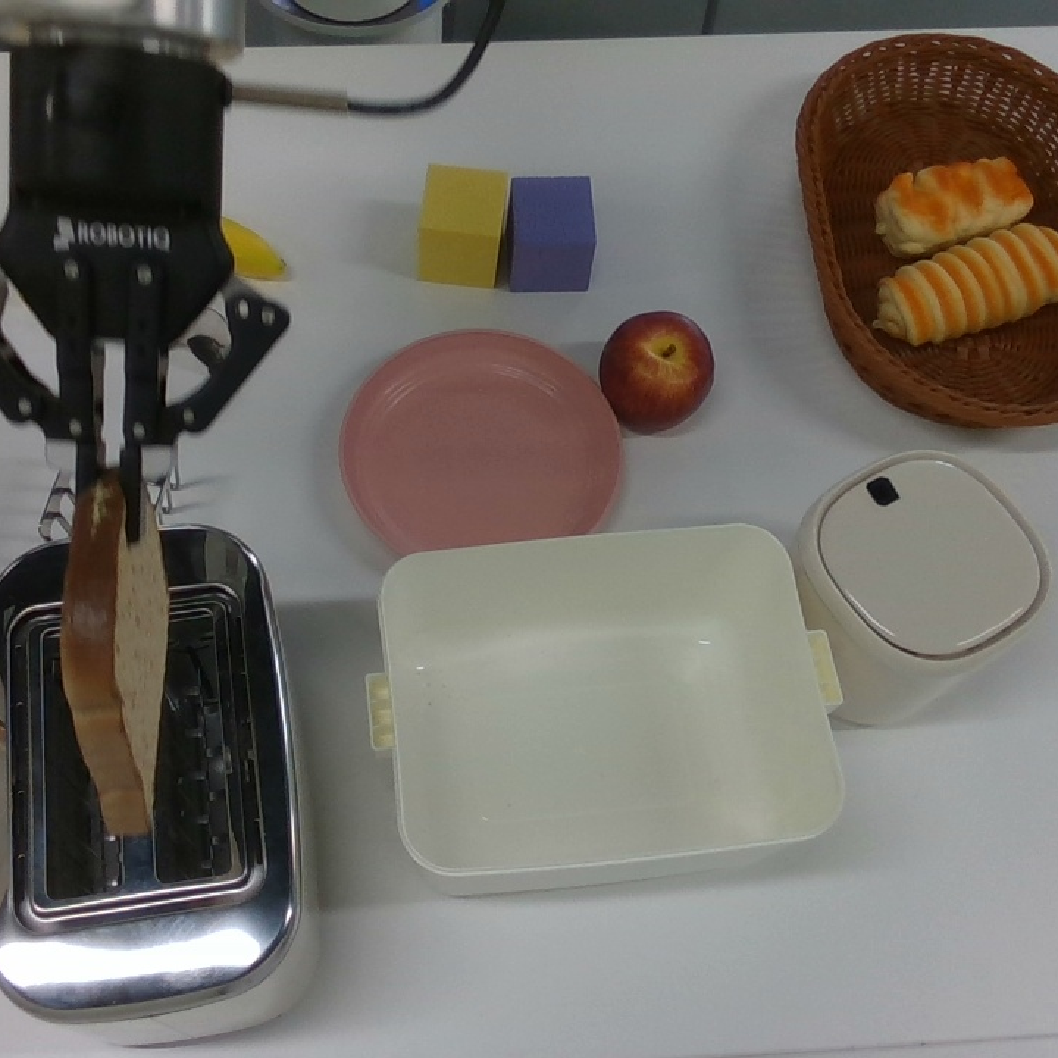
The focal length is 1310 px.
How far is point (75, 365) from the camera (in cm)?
46.9
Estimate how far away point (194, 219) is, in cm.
47.3
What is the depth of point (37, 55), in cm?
43.9
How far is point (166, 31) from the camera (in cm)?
44.7
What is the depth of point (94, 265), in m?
0.469
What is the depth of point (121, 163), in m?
0.440
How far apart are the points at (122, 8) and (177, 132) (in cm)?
4.2
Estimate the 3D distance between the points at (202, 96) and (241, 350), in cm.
8.9
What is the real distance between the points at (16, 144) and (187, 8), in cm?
7.6
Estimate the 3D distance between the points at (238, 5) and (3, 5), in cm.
7.8
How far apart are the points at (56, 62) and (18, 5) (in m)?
0.023
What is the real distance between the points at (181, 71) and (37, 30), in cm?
5.3
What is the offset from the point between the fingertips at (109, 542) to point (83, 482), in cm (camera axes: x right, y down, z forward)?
-0.6, -2.2, -1.5
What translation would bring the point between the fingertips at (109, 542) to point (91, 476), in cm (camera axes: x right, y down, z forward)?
-0.3, -2.5, -1.3
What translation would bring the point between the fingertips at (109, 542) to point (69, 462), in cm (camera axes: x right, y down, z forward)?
-1.1, -3.0, -1.3
